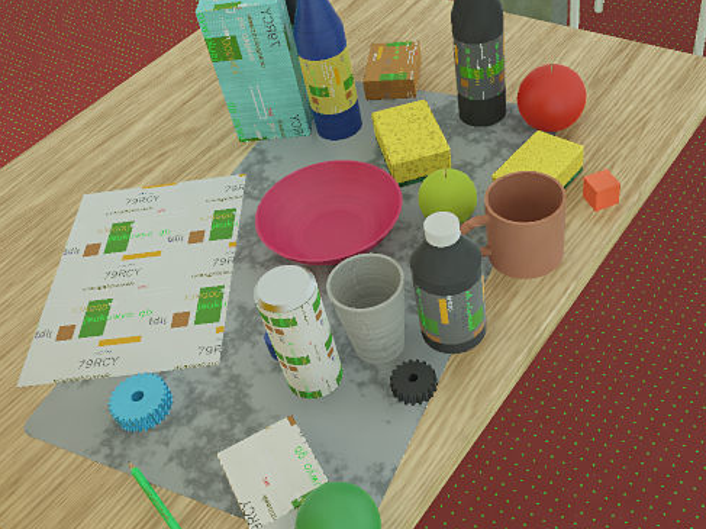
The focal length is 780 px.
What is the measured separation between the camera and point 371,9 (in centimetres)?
122.7

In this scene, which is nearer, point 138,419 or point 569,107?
point 138,419

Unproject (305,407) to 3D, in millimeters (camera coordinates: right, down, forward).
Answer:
(-44, 133, 727)

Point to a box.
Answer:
(271, 477)

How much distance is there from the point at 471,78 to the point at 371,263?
0.322 meters

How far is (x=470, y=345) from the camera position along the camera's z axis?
0.736m

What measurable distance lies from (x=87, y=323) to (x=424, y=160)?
411mm

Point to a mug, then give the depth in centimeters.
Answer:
[524,239], 75.2 centimeters

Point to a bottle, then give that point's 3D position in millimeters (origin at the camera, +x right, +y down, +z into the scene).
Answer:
[322, 51], at (-34, -245, 917)

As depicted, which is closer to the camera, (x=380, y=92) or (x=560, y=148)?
(x=560, y=148)

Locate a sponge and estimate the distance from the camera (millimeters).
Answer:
[410, 142], 916 millimeters

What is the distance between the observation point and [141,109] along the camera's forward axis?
1.134m

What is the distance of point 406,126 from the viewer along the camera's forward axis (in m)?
0.939

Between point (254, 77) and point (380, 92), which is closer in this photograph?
point (254, 77)

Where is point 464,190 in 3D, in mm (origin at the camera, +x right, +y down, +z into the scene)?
(118, -78, 824)

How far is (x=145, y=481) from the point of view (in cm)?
69.4

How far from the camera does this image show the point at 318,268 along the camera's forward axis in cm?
85.1

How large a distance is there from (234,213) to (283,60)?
0.191 metres

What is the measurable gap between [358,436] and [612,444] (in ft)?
3.594

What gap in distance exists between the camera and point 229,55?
0.946 meters

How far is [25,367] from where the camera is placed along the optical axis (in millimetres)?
824
